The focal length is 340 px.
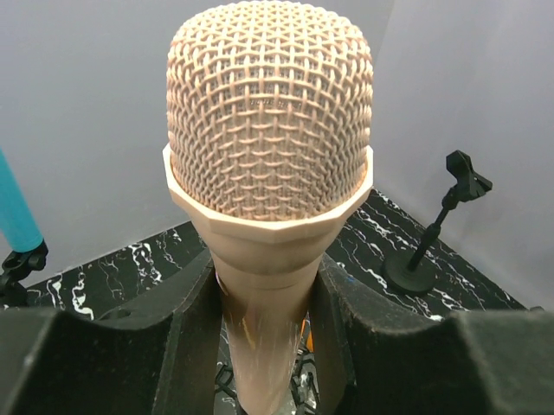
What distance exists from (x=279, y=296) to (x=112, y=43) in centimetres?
51.2

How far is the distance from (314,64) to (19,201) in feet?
1.288

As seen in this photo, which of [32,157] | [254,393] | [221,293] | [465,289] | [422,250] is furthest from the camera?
[465,289]

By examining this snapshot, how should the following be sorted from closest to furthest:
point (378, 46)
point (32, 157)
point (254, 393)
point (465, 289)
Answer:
1. point (254, 393)
2. point (32, 157)
3. point (465, 289)
4. point (378, 46)

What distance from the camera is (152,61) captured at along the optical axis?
524 millimetres

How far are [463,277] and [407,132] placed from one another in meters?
0.347

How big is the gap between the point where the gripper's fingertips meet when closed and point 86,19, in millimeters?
467

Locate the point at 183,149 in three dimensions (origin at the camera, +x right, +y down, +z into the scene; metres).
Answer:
(-0.018, -0.013, 0.071)

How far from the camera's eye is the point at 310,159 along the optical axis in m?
0.066

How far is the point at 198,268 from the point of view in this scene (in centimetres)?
11.0

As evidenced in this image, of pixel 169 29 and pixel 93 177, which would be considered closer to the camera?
pixel 169 29

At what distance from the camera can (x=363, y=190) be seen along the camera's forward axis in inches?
3.17

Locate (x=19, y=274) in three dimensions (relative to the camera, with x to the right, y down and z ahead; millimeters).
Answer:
(-271, 69, 361)

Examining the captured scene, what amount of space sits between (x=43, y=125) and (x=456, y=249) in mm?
835

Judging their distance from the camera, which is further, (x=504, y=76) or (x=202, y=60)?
(x=504, y=76)

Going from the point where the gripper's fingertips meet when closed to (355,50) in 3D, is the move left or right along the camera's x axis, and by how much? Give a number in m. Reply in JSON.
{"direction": "right", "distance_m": 0.018}

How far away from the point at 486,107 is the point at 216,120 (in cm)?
72.4

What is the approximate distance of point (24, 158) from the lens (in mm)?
500

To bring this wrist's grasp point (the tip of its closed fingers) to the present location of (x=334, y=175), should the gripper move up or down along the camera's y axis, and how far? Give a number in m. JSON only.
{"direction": "up", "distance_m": 0.025}

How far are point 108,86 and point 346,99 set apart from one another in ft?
1.774

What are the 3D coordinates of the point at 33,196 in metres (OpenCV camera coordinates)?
(-0.385, -0.022, 0.543)

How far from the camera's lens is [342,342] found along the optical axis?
7.2 cm

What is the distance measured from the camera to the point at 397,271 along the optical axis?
0.696m

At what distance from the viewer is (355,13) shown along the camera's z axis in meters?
0.687

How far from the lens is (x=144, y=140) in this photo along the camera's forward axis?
59.8cm

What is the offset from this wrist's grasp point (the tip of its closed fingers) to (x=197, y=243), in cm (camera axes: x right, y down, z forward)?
(-15.5, 5.3, 58.4)

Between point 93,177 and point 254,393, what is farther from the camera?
point 93,177
